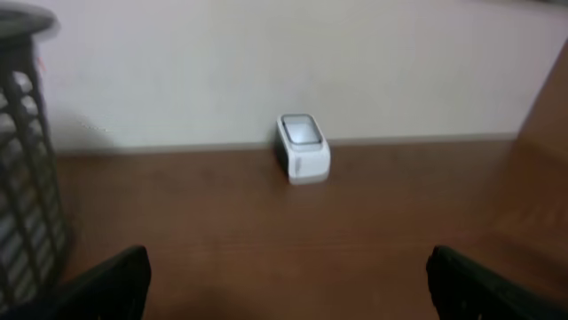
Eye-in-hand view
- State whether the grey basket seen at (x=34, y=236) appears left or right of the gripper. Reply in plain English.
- Confirmed: left.
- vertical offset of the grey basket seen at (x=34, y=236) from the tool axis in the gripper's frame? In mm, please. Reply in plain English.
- Shift 108 mm down.
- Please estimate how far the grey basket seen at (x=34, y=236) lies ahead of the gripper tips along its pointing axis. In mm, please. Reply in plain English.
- 136 mm in the pointing direction.
